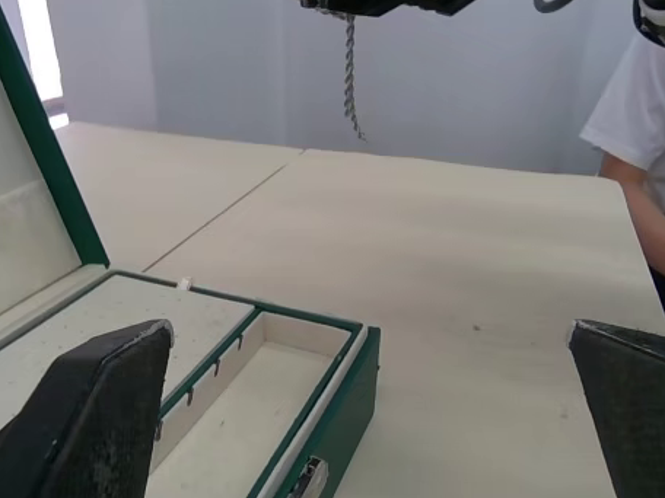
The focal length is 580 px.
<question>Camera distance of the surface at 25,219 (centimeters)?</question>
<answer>Looks like 31.0 cm.</answer>
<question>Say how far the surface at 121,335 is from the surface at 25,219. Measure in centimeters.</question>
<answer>I get 26.1 cm.</answer>
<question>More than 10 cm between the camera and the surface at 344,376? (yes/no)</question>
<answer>Yes.</answer>
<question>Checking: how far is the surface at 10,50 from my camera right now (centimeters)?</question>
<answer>About 29.5 cm from the camera.</answer>
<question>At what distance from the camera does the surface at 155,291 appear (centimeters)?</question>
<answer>Roughly 30.9 cm from the viewpoint.</answer>
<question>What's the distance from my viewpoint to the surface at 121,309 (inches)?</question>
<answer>Roughly 11.5 in.</answer>
